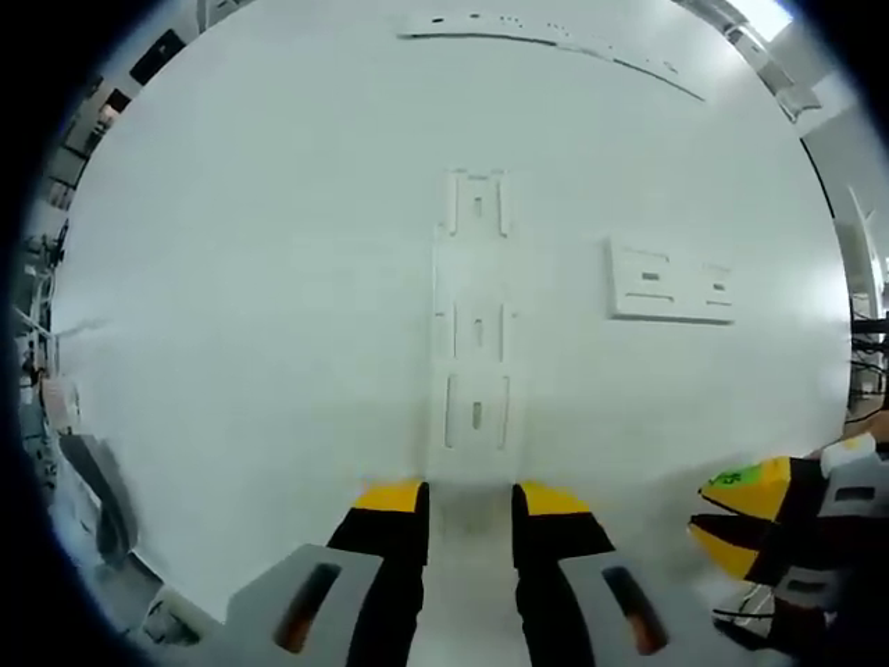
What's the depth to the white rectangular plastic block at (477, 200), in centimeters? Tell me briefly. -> That's 12.4 centimeters.
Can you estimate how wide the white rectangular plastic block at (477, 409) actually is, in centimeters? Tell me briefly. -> Around 2.6 centimeters, I'd say.
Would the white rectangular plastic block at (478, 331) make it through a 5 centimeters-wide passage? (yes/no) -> yes
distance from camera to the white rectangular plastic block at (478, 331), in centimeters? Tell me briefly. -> Approximately 12.3 centimeters.
